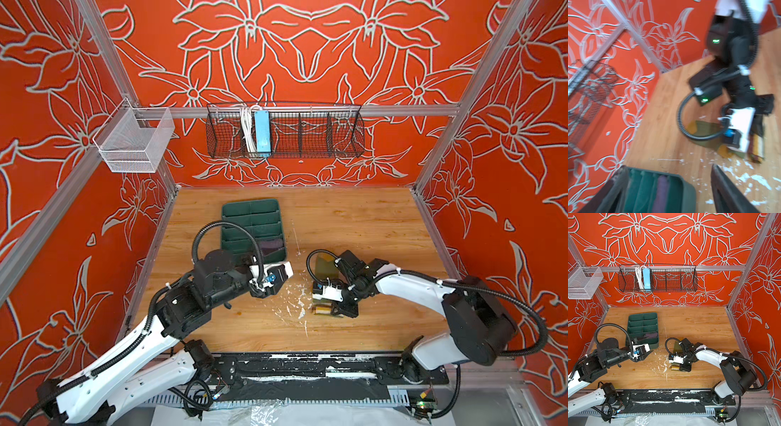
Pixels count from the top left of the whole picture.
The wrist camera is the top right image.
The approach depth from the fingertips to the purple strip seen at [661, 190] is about 144 mm.
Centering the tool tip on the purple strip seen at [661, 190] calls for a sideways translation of 16 mm to the left.
